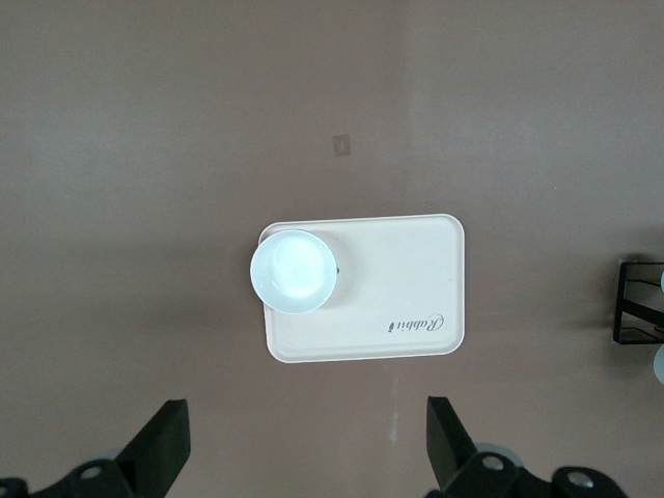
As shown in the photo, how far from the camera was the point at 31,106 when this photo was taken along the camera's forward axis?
56.8 cm

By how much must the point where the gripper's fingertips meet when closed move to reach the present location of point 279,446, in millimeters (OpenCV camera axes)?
(-81, 255, 494)

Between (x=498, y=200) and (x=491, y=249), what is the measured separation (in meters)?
0.074

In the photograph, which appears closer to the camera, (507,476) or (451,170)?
(507,476)

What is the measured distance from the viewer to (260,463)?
66.3 cm

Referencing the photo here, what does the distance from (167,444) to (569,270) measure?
2.106ft

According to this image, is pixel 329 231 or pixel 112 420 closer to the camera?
pixel 329 231

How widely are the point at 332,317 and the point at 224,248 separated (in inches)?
7.69

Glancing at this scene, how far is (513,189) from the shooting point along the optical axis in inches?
23.48

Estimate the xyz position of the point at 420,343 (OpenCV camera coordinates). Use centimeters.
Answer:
(13.4, 14.2, 63.1)

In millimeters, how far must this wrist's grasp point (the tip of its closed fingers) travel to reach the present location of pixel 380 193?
463

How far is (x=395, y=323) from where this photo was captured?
626mm

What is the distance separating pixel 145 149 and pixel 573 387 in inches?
29.96

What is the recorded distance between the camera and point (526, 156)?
58.9 centimetres

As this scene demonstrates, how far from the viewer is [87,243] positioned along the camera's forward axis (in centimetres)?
60.1

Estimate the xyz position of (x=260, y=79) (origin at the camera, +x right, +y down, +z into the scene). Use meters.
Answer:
(-0.105, -0.246, 0.566)

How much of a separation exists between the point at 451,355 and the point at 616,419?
0.303m

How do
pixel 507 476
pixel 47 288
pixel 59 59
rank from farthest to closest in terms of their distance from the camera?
pixel 47 288 → pixel 59 59 → pixel 507 476

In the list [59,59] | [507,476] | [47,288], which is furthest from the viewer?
[47,288]

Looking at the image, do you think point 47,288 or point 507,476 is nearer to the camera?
point 507,476

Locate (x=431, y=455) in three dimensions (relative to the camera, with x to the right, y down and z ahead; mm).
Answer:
(35, 73, 144)

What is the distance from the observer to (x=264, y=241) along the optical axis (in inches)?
21.89

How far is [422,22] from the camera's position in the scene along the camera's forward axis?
0.557 m

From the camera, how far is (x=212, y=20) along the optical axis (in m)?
0.553

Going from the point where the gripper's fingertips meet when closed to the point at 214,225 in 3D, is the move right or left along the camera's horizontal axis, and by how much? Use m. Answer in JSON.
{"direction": "left", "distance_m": 0.170}

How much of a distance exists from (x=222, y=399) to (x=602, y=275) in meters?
0.630

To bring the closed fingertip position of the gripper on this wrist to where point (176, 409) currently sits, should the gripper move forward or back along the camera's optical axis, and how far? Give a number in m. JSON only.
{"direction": "back", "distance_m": 0.024}
